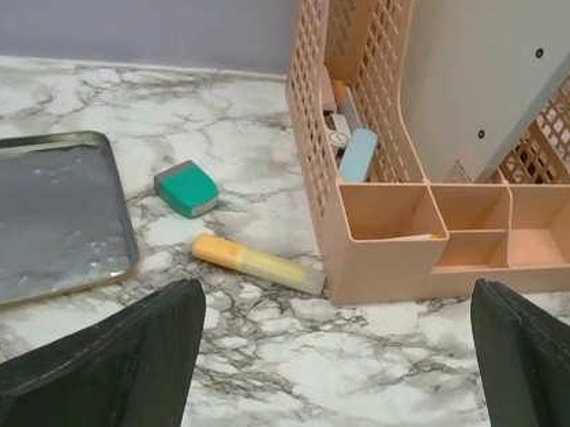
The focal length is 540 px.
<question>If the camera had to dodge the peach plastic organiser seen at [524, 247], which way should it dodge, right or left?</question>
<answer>left</answer>
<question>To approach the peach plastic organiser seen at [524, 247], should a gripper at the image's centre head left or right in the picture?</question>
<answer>right</answer>
